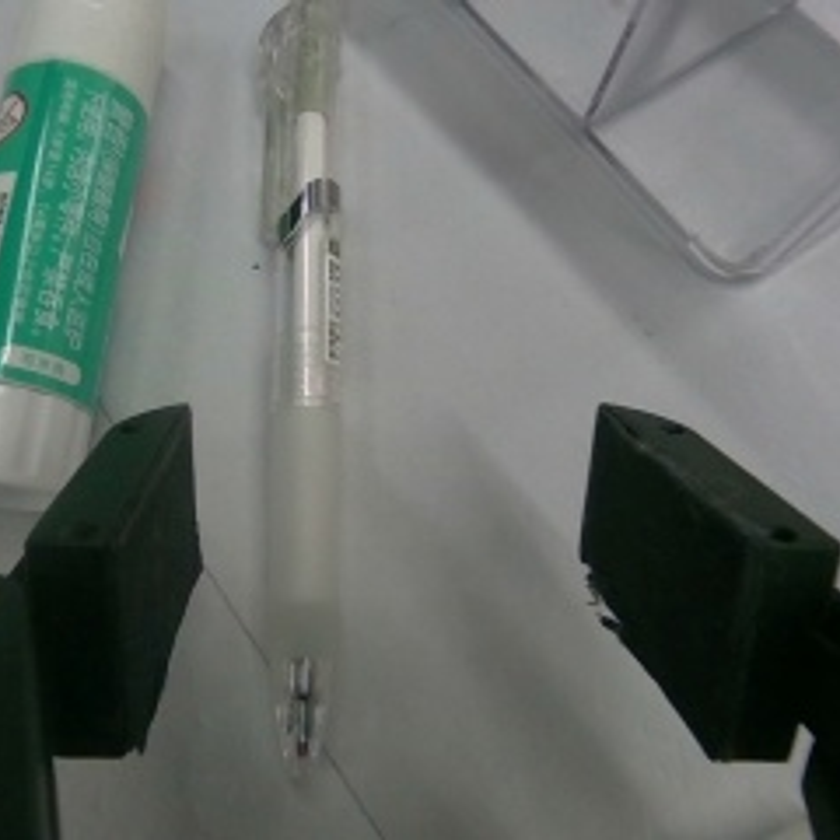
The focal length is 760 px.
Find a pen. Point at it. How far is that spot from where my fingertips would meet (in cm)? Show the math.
Where the fingertips would meet: pixel (384, 463), depth ~ 11.2 cm
Pen: pixel (281, 43), depth ~ 15.5 cm
Ahead = object depth - fingertip depth = 15.5 - 11.2 = 4.3 cm
Right of the fingertips ~ -1.7 cm
Down from the fingertips ~ -8.3 cm
Total distance = sqrt(ahead**2 + right**2 + down**2) = sqrt(4.3**2 + (-1.7)**2 + (-8.3)**2) = 9.5 cm
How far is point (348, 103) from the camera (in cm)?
15.2
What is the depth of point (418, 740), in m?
0.117
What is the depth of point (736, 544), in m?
0.069
